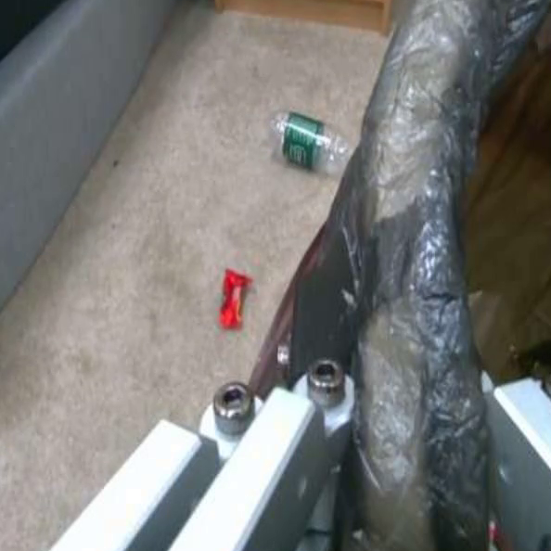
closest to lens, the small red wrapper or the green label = the small red wrapper
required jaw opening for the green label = 5.9 cm
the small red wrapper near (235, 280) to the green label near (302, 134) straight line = 21.6 cm
